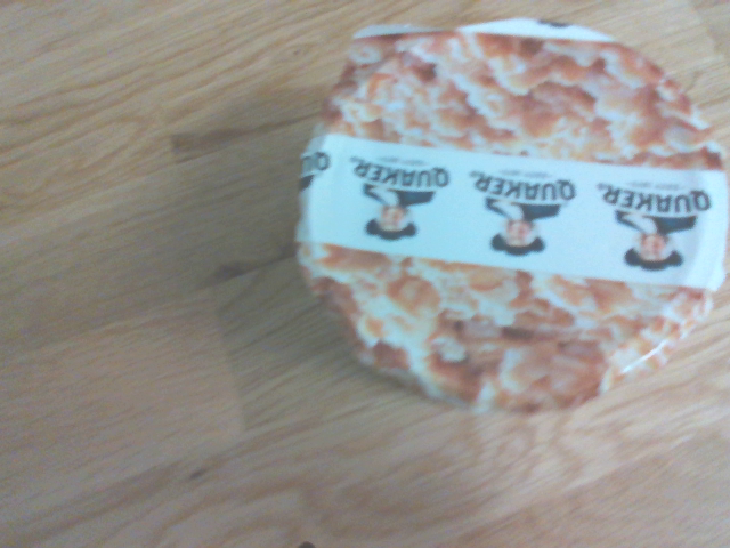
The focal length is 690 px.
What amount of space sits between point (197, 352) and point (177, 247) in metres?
0.040

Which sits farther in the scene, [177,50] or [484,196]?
[177,50]

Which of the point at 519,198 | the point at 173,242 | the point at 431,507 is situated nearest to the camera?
the point at 519,198

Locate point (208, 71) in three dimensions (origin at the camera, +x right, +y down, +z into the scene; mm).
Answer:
(-63, -78, 277)

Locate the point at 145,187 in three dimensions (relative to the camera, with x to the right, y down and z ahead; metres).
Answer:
(-0.083, -0.030, 0.260)

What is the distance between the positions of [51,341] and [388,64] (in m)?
0.152

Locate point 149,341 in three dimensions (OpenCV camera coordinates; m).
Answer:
(-0.074, 0.025, 0.238)

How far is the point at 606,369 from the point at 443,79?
78mm

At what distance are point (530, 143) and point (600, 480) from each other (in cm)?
11.3

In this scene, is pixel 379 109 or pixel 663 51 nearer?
pixel 379 109

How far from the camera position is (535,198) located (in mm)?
158

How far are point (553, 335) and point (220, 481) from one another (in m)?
0.125

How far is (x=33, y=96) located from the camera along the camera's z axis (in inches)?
10.87

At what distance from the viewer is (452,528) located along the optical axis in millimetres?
212

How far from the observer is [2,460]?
0.227 meters

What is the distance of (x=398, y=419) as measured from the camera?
224 millimetres

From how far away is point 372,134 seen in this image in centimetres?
16.6

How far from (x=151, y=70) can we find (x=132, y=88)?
0.035 ft

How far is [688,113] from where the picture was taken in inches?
6.42

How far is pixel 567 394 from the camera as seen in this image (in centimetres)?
14.5

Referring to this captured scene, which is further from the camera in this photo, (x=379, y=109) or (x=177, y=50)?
(x=177, y=50)

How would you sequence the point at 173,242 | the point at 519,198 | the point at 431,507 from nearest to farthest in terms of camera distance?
the point at 519,198 → the point at 431,507 → the point at 173,242

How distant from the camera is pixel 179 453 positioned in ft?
0.736
